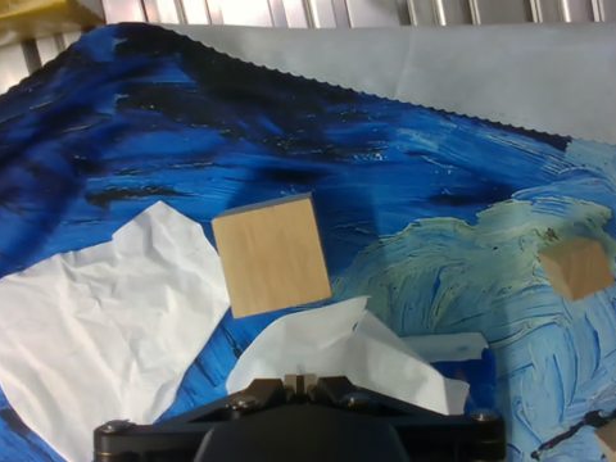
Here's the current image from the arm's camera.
* **lens-to-pixel (467,157) distance:** 38.4 cm.
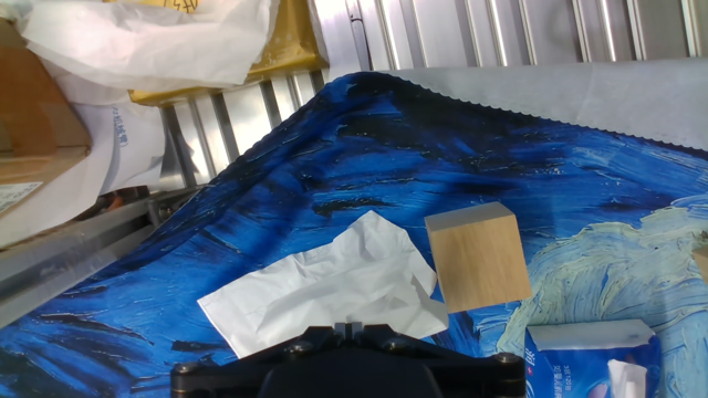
* **lens-to-pixel (227,107) distance:** 39.4 cm.
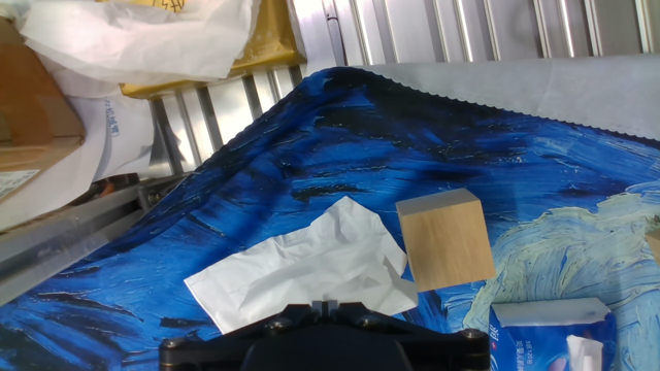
* **lens-to-pixel (238,119) distance:** 39.6 cm.
